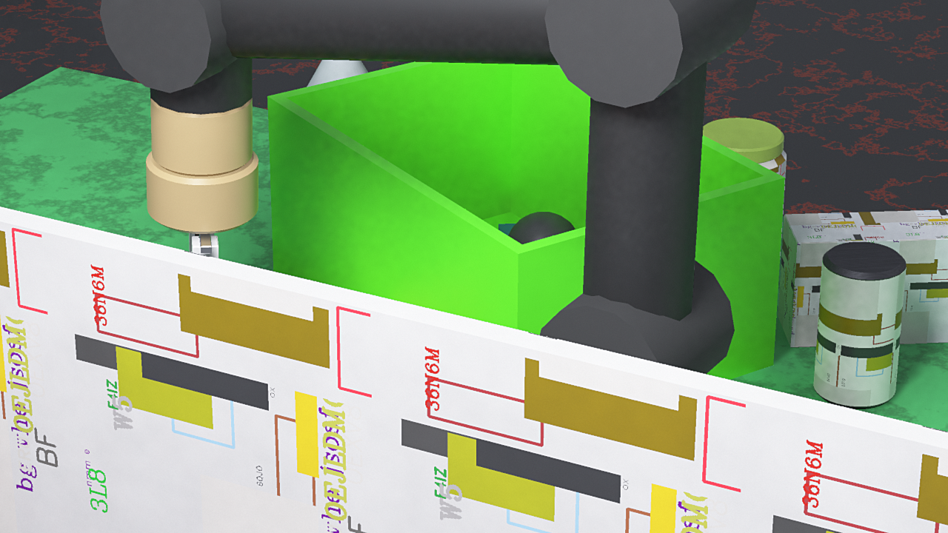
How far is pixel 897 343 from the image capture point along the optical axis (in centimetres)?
202.0

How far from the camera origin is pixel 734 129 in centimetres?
223.5

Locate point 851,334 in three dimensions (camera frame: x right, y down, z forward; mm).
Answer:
(299, 54, 2001)

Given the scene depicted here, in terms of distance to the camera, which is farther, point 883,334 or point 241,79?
point 883,334

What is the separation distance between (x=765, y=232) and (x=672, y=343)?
1.215 feet

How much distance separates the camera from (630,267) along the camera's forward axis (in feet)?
5.502

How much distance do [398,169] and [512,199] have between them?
0.336 metres

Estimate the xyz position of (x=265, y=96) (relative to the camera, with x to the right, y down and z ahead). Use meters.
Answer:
(-0.355, -0.290, 4.311)

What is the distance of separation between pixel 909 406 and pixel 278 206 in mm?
576

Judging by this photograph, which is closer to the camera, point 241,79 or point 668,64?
point 668,64

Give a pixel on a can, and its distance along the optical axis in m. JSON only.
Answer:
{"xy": [859, 324], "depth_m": 1.995}

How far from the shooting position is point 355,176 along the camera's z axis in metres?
2.083

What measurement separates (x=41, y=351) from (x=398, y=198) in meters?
0.358

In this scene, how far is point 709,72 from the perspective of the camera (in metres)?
4.422

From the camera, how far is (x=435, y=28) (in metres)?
1.685

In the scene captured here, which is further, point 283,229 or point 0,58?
point 0,58

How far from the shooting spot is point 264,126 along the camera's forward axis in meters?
2.564

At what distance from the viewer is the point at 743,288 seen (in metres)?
2.047
